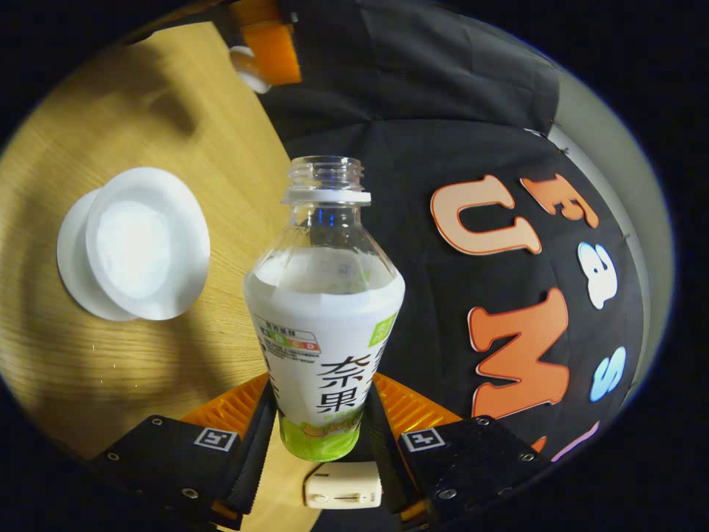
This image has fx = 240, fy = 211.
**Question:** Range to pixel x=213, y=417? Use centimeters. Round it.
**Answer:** 7cm

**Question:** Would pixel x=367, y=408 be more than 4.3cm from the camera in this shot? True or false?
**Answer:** True

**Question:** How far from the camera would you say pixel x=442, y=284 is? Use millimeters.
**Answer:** 542mm

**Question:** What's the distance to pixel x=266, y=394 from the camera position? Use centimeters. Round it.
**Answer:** 10cm

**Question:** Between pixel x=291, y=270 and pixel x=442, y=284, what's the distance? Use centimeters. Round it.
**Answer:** 53cm

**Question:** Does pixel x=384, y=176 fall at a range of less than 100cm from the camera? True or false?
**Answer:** True

